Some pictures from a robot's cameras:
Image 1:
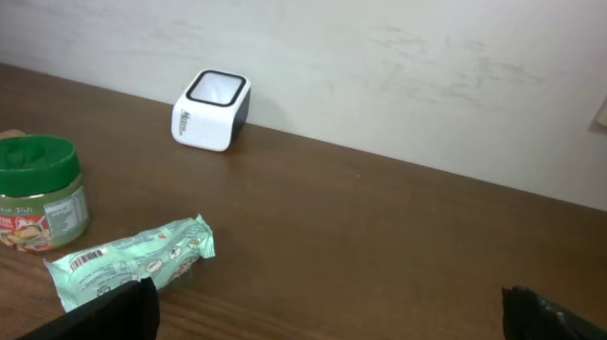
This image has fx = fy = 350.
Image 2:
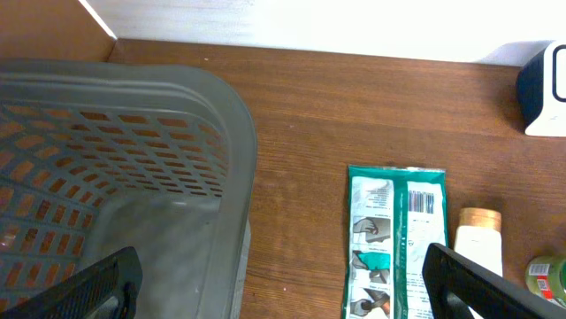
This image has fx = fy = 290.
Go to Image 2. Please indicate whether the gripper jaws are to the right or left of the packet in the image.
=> left
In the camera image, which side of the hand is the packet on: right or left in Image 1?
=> left
